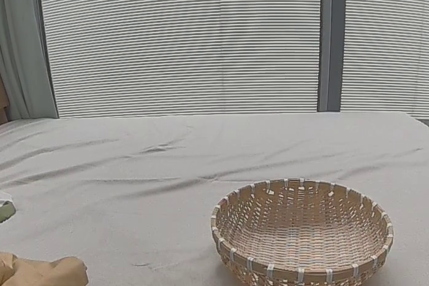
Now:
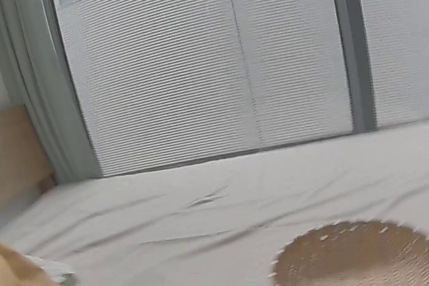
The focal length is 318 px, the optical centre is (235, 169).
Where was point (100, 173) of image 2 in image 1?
[56, 113]
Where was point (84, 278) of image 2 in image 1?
[23, 208]
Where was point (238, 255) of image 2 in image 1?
[183, 202]
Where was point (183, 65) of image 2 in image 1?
[158, 18]
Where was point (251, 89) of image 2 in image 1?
[222, 54]
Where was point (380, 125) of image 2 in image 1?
[343, 109]
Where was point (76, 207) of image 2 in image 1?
[26, 143]
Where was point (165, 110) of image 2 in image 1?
[132, 61]
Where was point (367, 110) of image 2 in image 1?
[333, 94]
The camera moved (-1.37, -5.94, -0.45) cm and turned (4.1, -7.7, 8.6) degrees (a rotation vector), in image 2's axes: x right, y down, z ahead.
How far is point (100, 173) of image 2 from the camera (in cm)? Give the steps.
Same point in image 1: (56, 113)
Lens distortion: too large to triangulate
Estimated depth ≈ 159.2 cm
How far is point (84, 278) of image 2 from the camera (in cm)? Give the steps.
Same point in image 1: (23, 208)
Lens distortion: too large to triangulate
Estimated depth ≈ 72.2 cm
